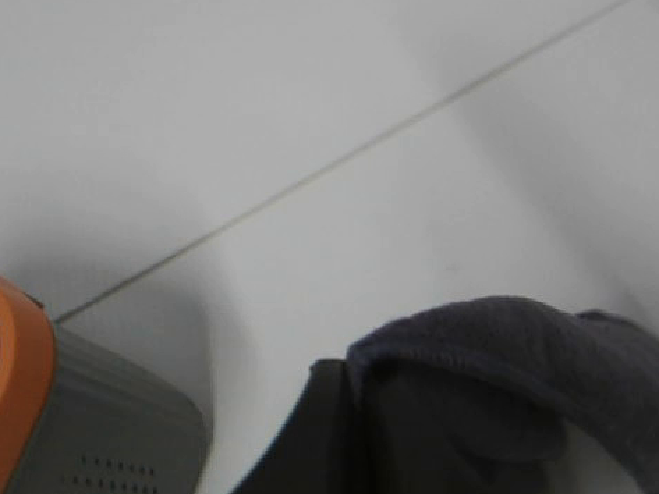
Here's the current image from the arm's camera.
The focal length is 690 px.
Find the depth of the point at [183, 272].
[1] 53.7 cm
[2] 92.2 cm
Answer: [1]
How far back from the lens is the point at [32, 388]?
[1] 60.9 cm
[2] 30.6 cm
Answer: [2]
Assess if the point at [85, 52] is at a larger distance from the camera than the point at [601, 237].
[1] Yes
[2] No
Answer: [1]
